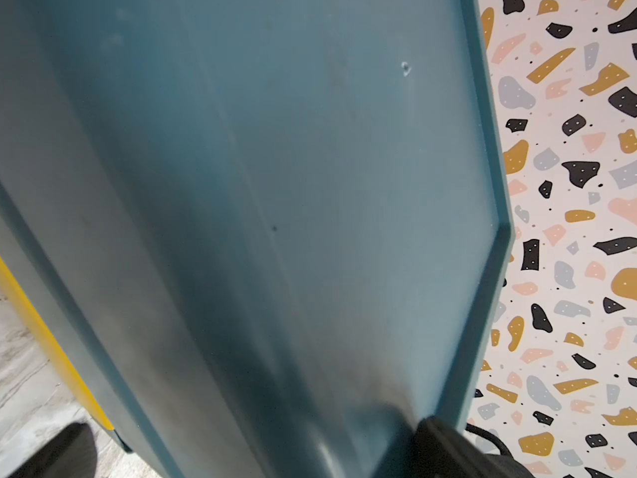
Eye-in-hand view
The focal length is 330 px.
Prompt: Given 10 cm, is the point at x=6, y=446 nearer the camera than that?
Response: no

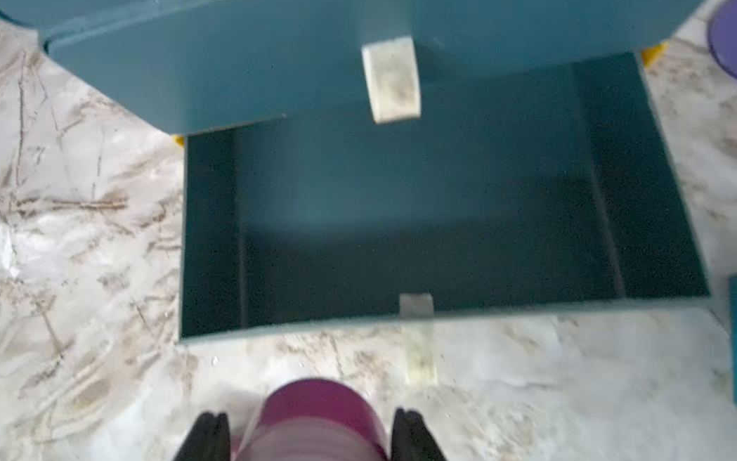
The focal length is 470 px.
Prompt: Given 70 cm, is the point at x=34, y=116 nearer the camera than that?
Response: yes

